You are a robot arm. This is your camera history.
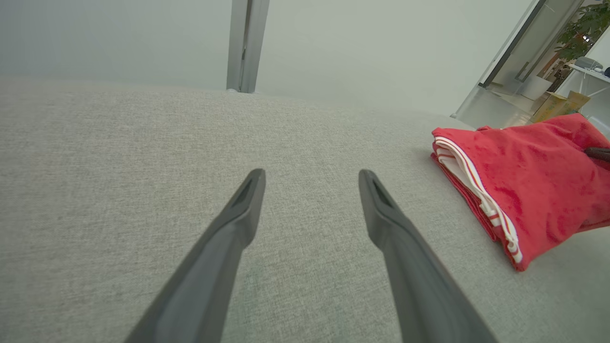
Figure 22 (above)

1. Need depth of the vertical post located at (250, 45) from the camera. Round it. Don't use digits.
Fifty-seven centimetres.
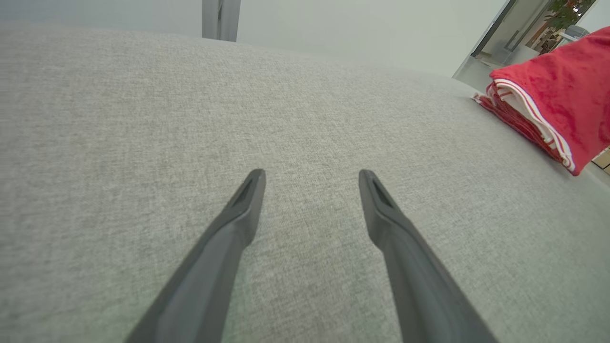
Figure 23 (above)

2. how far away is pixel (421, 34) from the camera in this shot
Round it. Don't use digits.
Seventy-seven centimetres.
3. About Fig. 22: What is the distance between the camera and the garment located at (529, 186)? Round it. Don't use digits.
Twenty-five centimetres.
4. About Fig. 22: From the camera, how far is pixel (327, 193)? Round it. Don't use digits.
Twenty-one centimetres.
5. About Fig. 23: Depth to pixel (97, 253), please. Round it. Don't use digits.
Eight centimetres.
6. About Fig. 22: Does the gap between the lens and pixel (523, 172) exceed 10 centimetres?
Yes.
